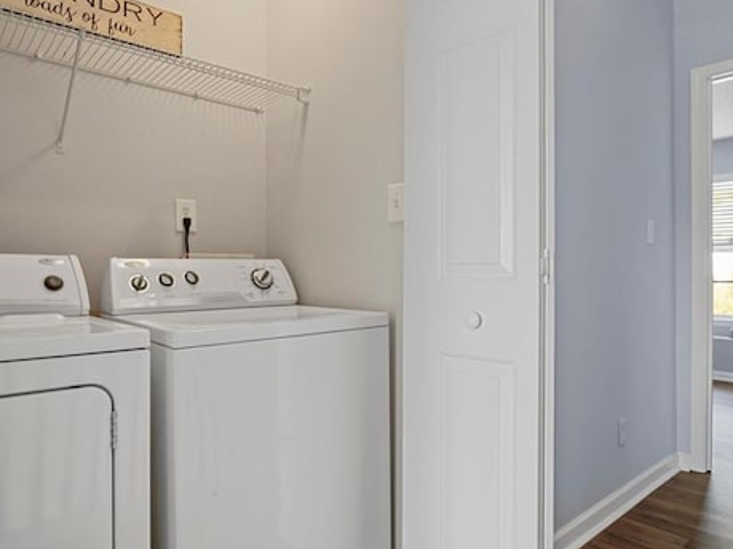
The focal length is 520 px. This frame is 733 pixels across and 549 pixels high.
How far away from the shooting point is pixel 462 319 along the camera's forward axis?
4.34 feet

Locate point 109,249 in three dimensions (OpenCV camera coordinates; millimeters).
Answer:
(-875, -84, 1713)

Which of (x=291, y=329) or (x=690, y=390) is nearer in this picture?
(x=291, y=329)

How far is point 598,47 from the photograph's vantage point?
215 centimetres

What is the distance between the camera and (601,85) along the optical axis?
217 cm

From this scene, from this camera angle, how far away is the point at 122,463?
1.03 meters

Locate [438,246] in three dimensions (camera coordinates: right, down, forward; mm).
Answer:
(186, -73, 1386)

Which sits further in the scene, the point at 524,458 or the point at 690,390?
the point at 690,390

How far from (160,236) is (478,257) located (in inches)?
45.5

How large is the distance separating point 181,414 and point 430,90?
1033mm

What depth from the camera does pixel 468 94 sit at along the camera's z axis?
4.34 ft

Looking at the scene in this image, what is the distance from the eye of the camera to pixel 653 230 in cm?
255

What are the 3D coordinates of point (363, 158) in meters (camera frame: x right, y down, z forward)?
(-0.01, -0.38, 1.73)

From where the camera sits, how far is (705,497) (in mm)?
2417

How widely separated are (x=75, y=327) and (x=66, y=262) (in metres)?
0.46

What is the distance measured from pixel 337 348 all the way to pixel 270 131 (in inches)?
42.8

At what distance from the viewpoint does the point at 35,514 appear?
3.03 ft

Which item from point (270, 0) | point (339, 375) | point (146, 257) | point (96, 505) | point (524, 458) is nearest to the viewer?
point (96, 505)

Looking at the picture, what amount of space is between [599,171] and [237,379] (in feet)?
5.53

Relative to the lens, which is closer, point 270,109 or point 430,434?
point 430,434

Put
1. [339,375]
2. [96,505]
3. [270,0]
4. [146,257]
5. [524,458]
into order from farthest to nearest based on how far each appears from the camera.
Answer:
[270,0] → [146,257] → [339,375] → [524,458] → [96,505]

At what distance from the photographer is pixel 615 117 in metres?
2.27

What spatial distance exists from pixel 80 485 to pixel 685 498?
8.18 ft
